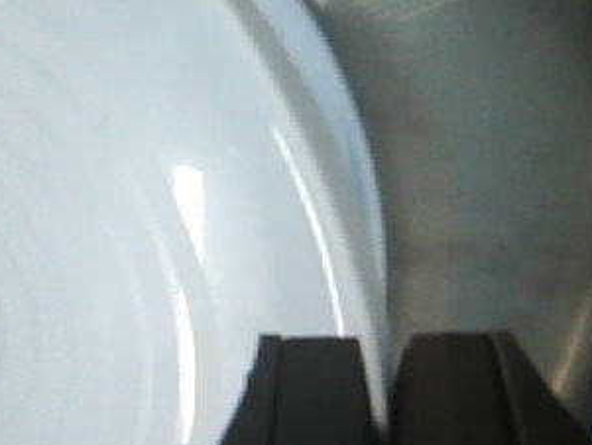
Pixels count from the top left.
Input: How far into the scene is the spot at pixel column 260, row 251, counting from the camera?
Output: 14.1cm.
Input: Find the depth of the spot at pixel column 545, row 312.
Output: I'd say 19.8cm.
Input: How far is the spot at pixel column 103, row 402 from me, looking through this camera?
Output: Around 16.8cm.
Input: Depth reading at the spot at pixel column 54, row 353?
Output: The depth is 17.1cm.
